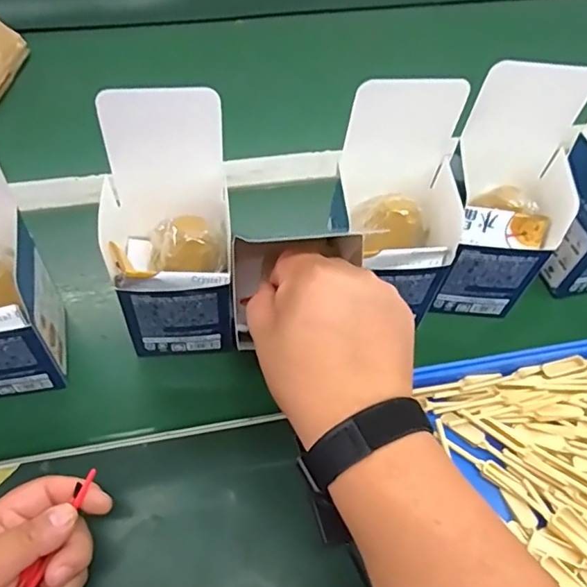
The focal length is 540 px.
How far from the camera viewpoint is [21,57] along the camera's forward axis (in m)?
0.66

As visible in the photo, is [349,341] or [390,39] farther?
[390,39]

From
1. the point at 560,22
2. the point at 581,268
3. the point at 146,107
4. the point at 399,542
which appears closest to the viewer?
the point at 399,542

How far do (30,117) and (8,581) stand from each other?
546 mm

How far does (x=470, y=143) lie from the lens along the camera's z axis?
0.45 m

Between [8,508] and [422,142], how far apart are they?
381 mm

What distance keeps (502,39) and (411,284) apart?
0.53m

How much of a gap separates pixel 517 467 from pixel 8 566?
1.150ft

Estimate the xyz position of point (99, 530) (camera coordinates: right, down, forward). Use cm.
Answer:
(-13.9, 16.9, 35.9)

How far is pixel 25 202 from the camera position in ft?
1.69

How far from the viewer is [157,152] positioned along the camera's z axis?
1.295 feet

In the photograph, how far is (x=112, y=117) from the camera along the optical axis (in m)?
0.37

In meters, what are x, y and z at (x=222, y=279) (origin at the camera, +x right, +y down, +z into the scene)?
(-0.051, -0.009, 0.390)

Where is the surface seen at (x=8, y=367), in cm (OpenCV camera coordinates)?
(-21.0, 5.5, 38.4)

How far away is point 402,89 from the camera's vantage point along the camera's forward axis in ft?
1.28

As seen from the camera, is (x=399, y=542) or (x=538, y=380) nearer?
(x=399, y=542)

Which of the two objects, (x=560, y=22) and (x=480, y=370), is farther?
(x=560, y=22)

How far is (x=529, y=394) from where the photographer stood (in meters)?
0.43

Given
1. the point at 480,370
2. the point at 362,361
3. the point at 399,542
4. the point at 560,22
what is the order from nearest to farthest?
the point at 399,542
the point at 362,361
the point at 480,370
the point at 560,22

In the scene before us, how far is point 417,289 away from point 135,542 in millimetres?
285

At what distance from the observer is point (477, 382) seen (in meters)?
0.43

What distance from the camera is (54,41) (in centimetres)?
67.3

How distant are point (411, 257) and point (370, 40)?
18.94 inches
